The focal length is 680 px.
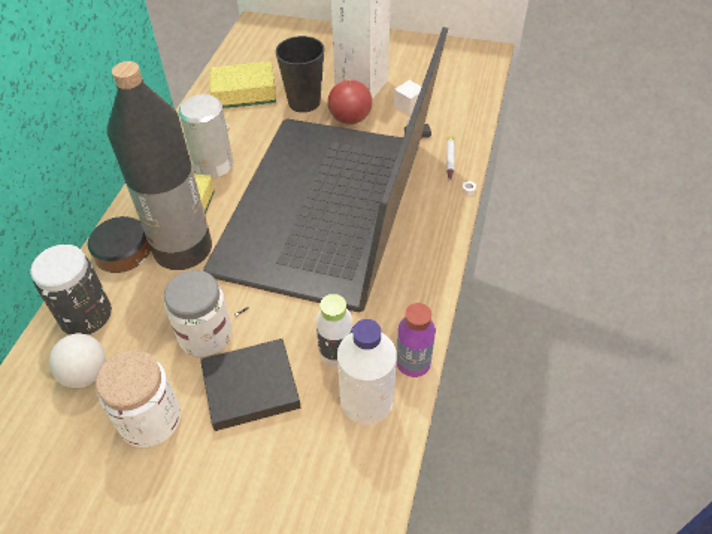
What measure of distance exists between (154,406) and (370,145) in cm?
56.0

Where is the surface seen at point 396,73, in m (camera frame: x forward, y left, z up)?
(1.232, -0.074, 0.353)

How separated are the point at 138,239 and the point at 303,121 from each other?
0.358 metres

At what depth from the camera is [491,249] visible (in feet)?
6.369

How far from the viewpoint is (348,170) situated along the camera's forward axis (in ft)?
3.471

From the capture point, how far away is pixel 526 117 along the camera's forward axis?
229.6 centimetres

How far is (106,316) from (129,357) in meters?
0.171

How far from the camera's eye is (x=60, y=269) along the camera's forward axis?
811mm

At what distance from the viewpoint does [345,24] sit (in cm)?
108.6

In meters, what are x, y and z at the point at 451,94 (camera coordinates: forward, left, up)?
(1.191, -0.167, 0.303)

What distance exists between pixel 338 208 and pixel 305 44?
321 millimetres

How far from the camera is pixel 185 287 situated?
81.2 centimetres

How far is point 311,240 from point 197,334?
23.1 cm

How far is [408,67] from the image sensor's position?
124.2cm

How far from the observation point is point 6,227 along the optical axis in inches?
45.91

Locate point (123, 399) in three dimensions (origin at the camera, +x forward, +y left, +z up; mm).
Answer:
(712, 248, -141)

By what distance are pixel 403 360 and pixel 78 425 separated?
402 mm

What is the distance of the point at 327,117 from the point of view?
3.805ft
